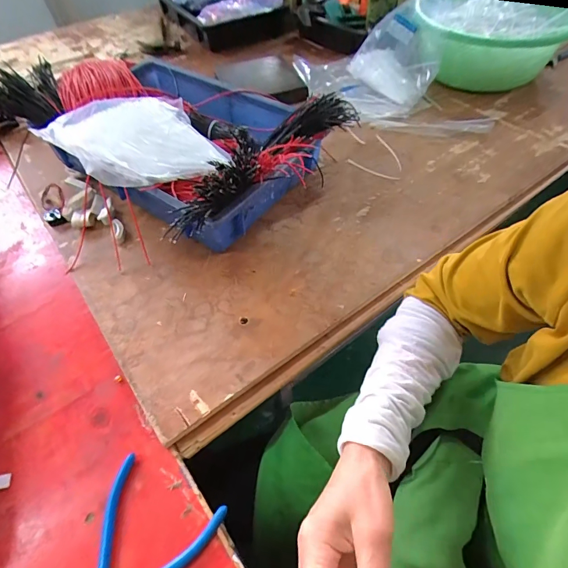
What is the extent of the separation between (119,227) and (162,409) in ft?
0.94

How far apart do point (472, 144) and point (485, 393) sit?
458 mm

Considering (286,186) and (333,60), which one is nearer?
(286,186)

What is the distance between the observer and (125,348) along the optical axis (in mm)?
452

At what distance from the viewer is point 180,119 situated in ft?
1.98

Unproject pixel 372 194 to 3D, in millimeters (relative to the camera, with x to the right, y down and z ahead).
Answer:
(146, -148, 609)

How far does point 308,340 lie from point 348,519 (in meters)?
0.22

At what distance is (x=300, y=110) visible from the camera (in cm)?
59.7

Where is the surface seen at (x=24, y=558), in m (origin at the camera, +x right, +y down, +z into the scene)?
(-0.240, 0.255, 0.344)

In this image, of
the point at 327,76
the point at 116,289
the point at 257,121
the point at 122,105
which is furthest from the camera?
the point at 327,76

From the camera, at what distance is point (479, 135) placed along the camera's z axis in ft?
2.24

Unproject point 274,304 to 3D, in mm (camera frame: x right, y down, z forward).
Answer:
(-12, 27, 488)

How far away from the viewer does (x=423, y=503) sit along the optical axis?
1.277 ft

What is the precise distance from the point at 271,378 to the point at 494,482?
9.42 inches

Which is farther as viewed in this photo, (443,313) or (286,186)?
(286,186)

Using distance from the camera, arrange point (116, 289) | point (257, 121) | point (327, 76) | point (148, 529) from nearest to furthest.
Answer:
point (148, 529), point (116, 289), point (257, 121), point (327, 76)

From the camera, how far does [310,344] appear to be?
18.05 inches

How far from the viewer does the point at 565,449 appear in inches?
10.55

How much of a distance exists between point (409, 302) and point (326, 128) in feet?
0.97

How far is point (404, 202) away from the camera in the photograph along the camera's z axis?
58.5 centimetres

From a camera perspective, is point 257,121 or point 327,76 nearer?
point 257,121

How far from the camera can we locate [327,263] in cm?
52.3

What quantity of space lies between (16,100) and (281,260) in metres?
0.51
